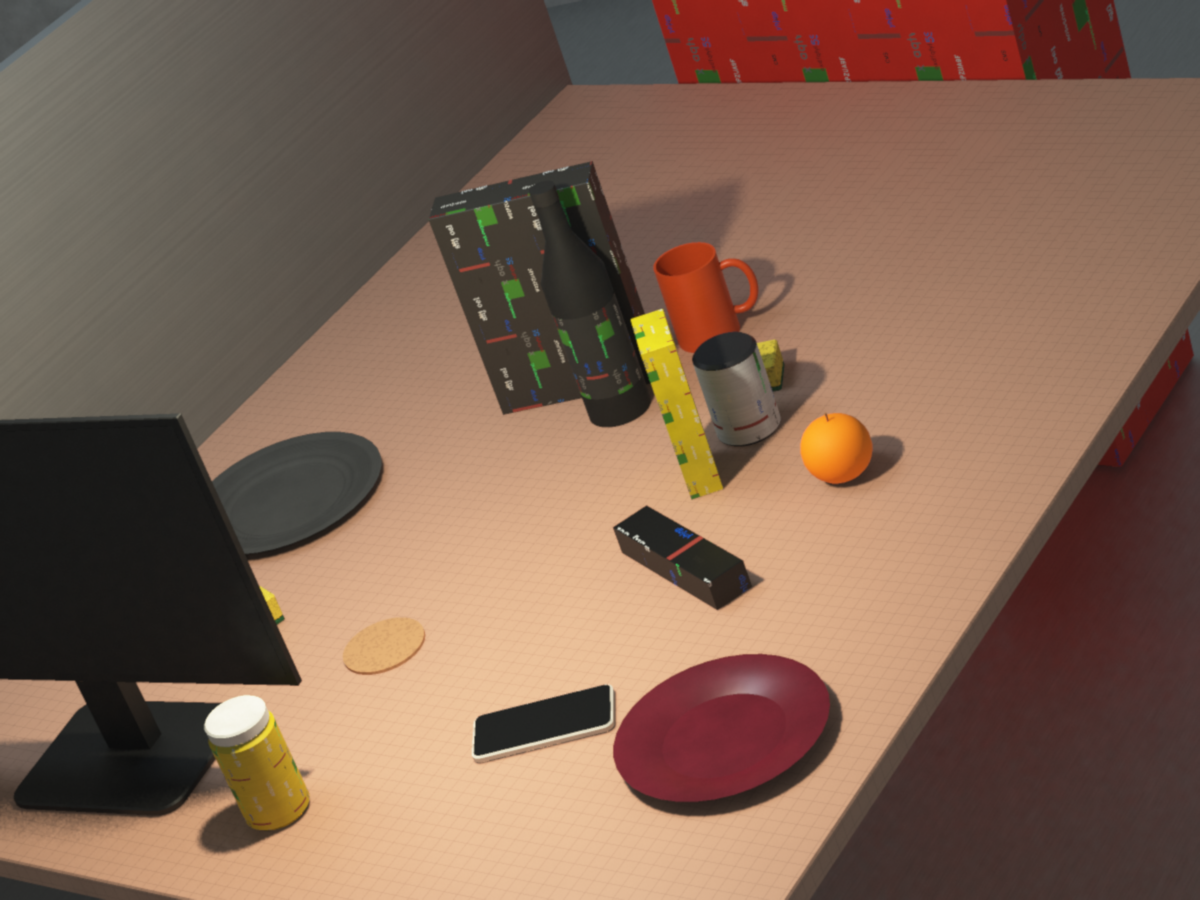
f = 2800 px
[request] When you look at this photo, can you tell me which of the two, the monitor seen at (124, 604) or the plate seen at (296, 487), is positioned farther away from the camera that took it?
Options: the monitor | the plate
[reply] the plate
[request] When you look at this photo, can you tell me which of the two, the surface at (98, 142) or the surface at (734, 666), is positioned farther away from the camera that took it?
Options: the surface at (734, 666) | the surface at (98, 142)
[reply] the surface at (98, 142)
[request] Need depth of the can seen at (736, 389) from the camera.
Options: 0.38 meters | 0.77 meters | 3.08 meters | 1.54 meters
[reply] 3.08 meters
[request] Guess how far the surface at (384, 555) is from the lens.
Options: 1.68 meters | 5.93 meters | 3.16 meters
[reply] 3.16 meters
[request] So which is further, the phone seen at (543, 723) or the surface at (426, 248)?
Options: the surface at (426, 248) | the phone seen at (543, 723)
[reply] the surface at (426, 248)
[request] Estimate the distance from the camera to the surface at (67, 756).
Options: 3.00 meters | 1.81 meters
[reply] 3.00 meters
